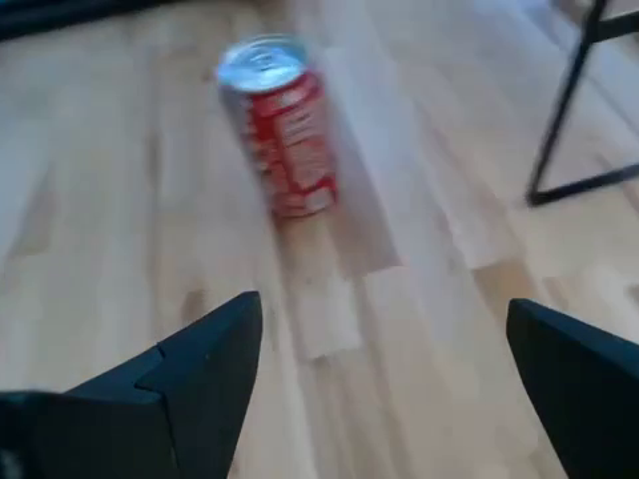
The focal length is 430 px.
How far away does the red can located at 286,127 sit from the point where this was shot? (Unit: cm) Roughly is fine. Approximately 26 centimeters
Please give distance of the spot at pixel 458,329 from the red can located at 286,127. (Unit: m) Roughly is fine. Approximately 0.17 meters
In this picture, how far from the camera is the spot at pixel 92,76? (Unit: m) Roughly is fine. Approximately 0.50 meters
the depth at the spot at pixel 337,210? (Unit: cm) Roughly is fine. Approximately 35 centimeters
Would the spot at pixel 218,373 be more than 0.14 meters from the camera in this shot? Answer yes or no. No
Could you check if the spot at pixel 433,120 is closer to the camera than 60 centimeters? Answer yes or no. Yes
